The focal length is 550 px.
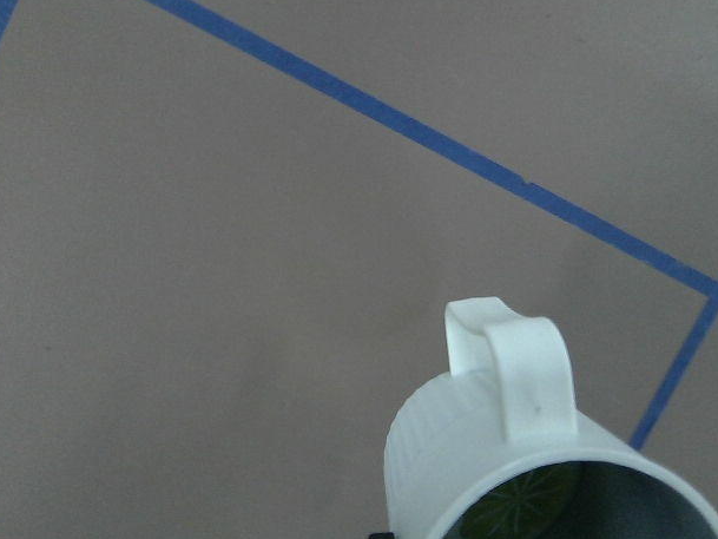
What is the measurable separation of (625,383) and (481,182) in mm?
152

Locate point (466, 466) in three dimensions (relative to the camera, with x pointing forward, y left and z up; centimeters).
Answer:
(12.9, -2.5, -4.7)

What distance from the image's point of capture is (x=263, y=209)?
0.293 meters

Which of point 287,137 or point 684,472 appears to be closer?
point 287,137

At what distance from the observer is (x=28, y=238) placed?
28.6cm

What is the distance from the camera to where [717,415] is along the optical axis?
34.2cm

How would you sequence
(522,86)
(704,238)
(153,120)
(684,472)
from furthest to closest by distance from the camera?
(684,472) → (704,238) → (522,86) → (153,120)

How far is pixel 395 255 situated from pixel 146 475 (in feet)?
0.606

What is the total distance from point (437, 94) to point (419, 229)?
7.4cm

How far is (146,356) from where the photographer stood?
296 millimetres

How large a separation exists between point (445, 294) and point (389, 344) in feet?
0.140

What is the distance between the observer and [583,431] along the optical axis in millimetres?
136

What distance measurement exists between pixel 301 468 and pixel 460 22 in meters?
0.262

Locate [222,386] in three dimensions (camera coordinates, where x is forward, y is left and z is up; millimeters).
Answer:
(302, 75, -64)

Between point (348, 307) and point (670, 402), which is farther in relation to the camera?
point (670, 402)

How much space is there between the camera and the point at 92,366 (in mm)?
295

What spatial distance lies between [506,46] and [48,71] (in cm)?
24.0

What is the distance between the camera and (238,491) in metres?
0.310

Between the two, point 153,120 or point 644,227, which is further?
point 644,227

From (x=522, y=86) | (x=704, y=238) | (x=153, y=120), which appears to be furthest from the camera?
(x=704, y=238)

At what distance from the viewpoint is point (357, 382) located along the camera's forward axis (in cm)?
30.9

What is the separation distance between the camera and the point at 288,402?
0.307 metres

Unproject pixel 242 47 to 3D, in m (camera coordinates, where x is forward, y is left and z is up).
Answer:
(0.285, 0.061, 0.115)
